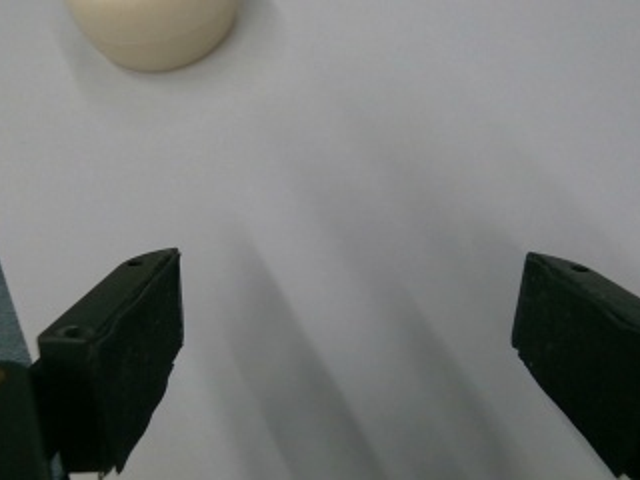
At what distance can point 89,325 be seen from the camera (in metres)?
0.064

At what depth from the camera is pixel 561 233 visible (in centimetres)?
13.9

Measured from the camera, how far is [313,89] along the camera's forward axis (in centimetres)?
16.3

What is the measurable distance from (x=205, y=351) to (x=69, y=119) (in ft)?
0.352

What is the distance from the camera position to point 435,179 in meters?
0.148

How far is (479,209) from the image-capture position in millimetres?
143

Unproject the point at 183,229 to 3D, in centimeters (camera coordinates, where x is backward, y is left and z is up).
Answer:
(-14.6, 4.7, 0.4)

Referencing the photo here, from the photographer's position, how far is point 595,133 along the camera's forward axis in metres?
0.151

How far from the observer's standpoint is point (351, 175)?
0.150 meters

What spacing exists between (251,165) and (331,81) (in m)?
0.045

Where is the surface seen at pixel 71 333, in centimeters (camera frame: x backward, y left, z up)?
(-6.2, 3.7, -1.4)

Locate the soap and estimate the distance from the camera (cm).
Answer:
[153,31], 15.0 cm

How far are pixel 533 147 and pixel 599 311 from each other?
0.093 m

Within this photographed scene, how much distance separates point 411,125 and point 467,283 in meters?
0.059

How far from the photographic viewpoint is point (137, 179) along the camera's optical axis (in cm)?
15.4

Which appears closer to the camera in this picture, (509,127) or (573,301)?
(573,301)

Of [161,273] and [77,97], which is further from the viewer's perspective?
[77,97]

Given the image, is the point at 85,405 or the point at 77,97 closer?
the point at 85,405
